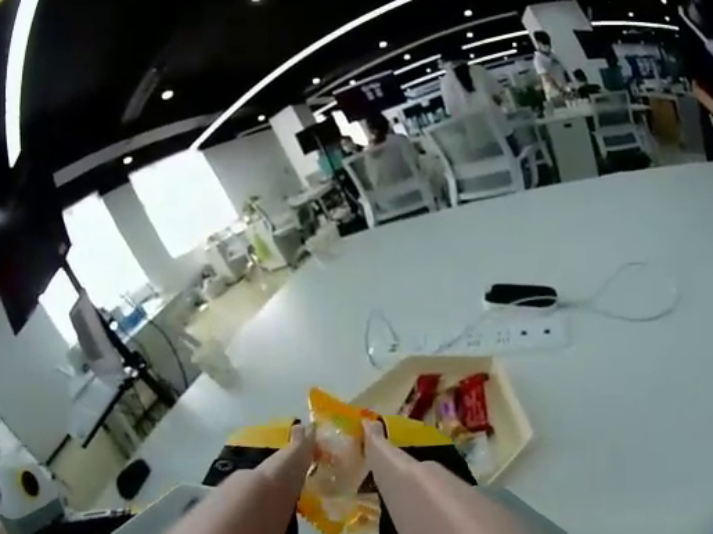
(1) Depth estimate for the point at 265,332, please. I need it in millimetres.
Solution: 683
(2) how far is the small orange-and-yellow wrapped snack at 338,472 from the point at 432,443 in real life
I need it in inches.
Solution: 1.6
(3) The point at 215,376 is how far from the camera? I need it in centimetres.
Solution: 53.1
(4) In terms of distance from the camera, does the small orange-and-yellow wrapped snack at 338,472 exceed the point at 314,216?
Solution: no
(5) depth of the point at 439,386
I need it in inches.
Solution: 12.5
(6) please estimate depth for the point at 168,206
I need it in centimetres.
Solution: 425.7
